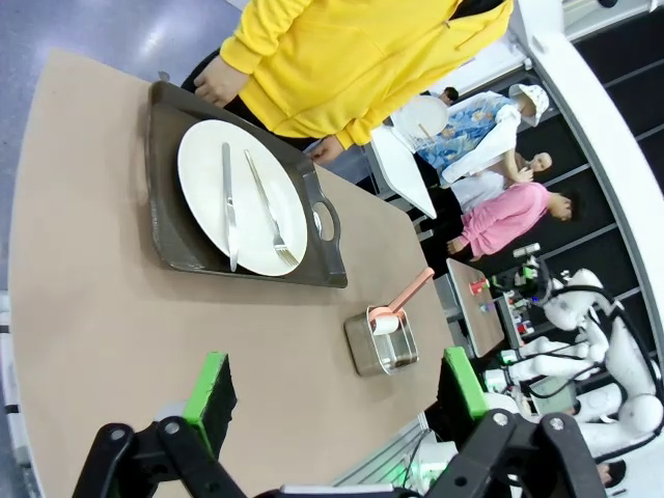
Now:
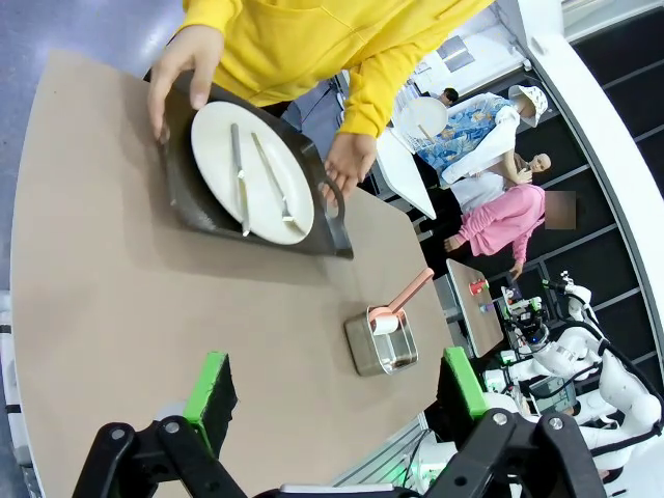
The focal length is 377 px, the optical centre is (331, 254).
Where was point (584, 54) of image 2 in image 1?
[585, 53]
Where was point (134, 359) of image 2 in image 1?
[133, 360]
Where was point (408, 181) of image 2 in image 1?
[408, 180]
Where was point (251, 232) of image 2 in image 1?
moved
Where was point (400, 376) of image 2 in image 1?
[401, 376]
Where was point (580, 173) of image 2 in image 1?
[580, 173]
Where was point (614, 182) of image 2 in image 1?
[615, 181]
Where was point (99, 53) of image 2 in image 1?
[98, 52]
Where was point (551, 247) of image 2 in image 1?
[552, 246]
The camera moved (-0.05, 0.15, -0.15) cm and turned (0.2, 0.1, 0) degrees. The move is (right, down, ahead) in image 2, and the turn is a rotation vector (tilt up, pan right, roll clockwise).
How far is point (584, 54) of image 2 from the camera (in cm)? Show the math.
Same point in image 1: (585, 53)
Lens distortion: too large to triangulate
Depth by eye ≈ 368.4 cm
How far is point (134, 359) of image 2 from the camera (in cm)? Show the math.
Same point in image 1: (133, 360)
Lens distortion: too large to triangulate
Depth by eye ≈ 31.9 cm
